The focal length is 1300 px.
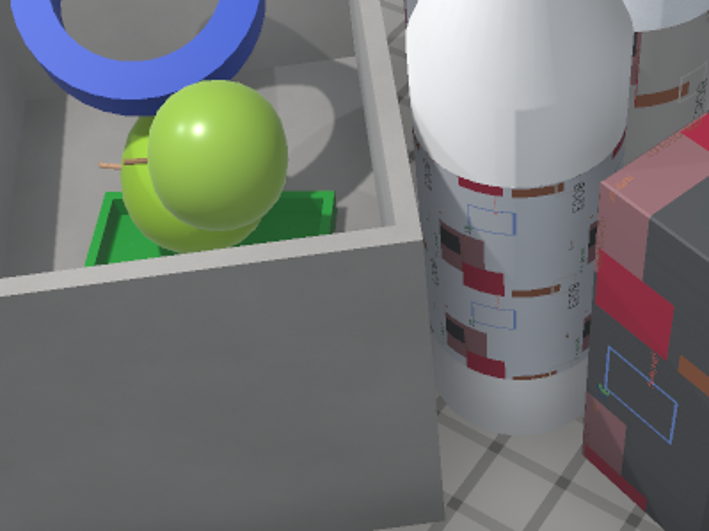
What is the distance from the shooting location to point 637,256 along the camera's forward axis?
1.397 ft

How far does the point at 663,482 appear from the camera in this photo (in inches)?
19.47

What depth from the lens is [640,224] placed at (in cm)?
41.4

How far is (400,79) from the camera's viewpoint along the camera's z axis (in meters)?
0.707

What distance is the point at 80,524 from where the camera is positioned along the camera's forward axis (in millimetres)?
504

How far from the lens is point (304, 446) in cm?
47.8

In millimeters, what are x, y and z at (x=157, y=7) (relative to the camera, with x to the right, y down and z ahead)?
(-104, -136, 681)

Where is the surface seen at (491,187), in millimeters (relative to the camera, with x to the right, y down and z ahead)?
(46, -26, 441)

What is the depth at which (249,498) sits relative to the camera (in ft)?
1.644

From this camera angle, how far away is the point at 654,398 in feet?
1.529

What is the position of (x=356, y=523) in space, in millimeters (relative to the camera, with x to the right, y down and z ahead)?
(1, 103, 522)

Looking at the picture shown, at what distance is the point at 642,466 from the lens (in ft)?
1.647
